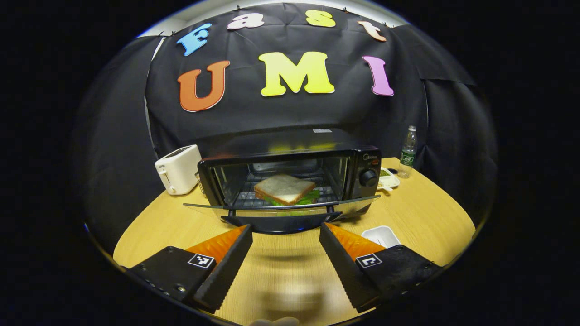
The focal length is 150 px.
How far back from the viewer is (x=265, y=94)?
52.5 cm

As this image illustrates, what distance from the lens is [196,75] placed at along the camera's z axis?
45.6 centimetres

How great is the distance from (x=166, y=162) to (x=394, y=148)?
1021 mm

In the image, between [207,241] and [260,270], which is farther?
[260,270]

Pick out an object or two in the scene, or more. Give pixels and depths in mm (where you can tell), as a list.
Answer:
- pale wood tabletop (421, 213)
- white toaster (178, 169): 377 mm
- black oven (290, 179): 326 mm
- white tray (382, 235): 203 mm
- water bottle (408, 152)
- divided dish (389, 178): 394 mm

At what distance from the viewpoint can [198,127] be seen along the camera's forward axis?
0.56 metres

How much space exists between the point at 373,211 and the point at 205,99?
0.78 meters

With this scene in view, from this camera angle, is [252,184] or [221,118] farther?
[221,118]

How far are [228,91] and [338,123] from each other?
50.7 centimetres

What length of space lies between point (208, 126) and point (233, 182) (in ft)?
1.39

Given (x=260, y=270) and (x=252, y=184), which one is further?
(x=252, y=184)

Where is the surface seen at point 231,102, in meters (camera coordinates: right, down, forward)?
(-0.245, -0.317, 0.528)

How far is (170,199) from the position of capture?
37.9 cm

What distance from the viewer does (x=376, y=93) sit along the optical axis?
0.51 m

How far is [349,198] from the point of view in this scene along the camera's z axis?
0.25m

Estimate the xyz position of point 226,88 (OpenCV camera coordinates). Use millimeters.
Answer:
(-270, -391, 504)

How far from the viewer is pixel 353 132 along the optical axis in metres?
0.60

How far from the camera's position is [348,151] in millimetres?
208
